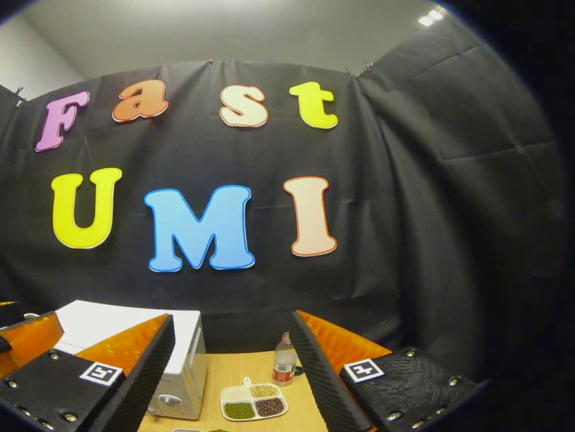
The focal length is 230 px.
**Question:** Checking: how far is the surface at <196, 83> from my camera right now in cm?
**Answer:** 71.2

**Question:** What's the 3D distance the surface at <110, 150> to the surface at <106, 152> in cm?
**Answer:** 2.0

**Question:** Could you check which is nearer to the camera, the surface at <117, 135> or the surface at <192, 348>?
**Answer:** surface at <192, 348>

